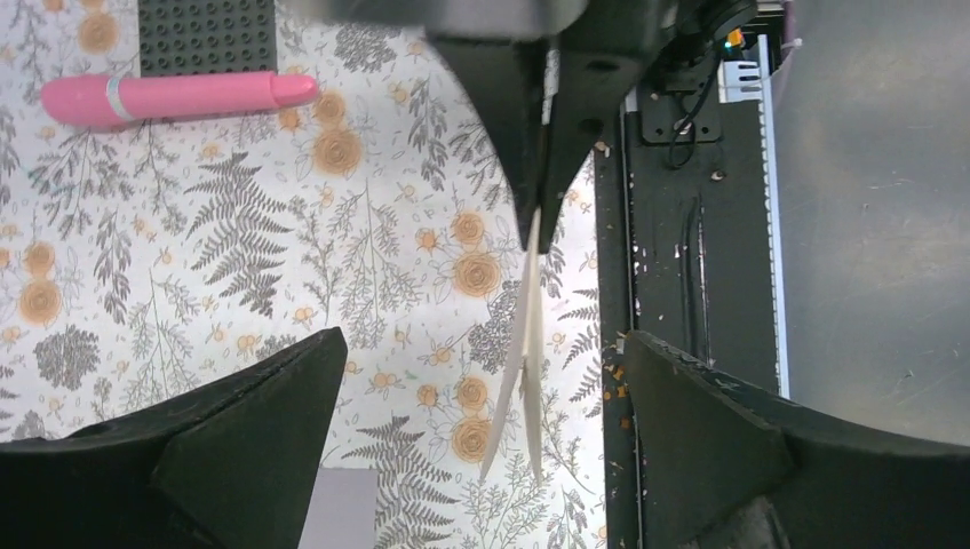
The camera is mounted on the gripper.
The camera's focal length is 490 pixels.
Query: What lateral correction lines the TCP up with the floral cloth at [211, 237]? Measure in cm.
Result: left: 25.5 cm
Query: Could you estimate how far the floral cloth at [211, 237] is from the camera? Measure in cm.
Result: 45.4 cm
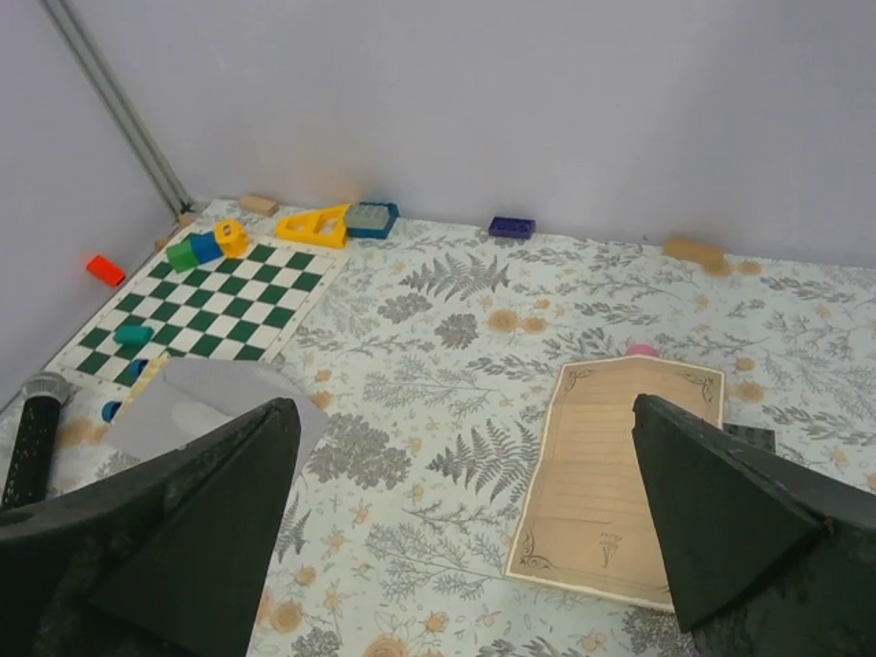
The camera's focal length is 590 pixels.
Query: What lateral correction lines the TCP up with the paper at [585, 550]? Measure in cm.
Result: right: 10.7 cm
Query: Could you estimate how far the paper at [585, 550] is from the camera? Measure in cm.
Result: 53.9 cm
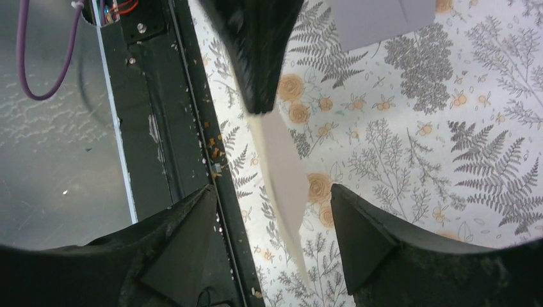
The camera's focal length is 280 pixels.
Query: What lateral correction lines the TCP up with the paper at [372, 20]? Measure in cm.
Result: right: 13.7 cm
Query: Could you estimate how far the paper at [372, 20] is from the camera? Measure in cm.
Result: 38.1 cm
